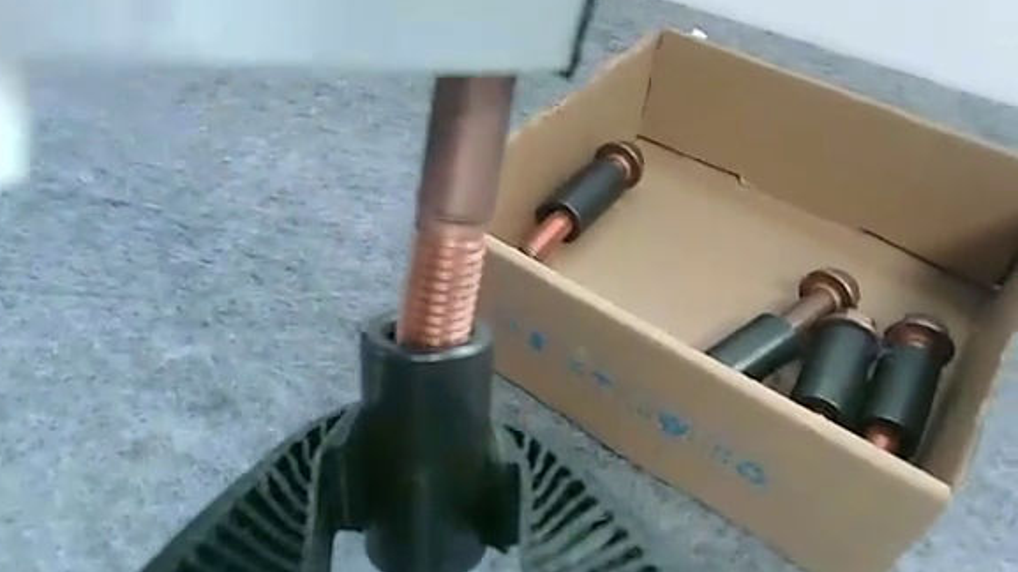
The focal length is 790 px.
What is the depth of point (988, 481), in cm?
23.4
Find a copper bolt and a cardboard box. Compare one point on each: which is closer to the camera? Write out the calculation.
Copper bolt: at (828, 292), depth ~ 26.6 cm
Cardboard box: at (780, 177), depth ~ 31.9 cm
Compare the depths: 26.6 < 31.9
Closer to the camera: copper bolt
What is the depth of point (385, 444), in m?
0.11
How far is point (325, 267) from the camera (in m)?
0.29
